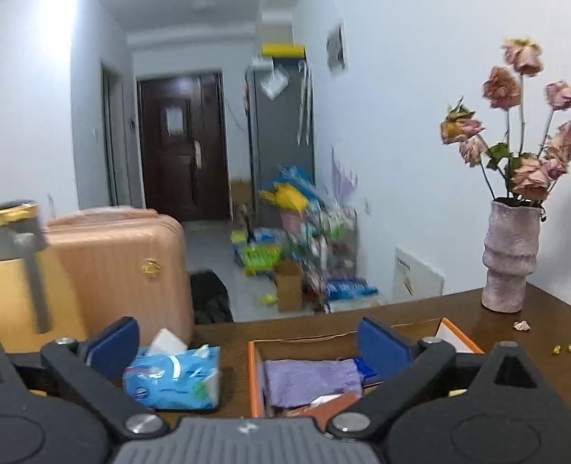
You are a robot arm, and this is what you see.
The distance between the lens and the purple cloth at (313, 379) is 0.5 metres.
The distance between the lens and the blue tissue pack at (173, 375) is 0.4 metres.
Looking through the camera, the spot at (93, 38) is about 2.6 metres away.
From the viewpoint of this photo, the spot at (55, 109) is 2.2 metres away.
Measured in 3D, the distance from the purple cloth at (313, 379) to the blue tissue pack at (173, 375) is 0.2 metres.
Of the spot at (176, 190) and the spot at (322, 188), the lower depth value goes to the spot at (322, 188).
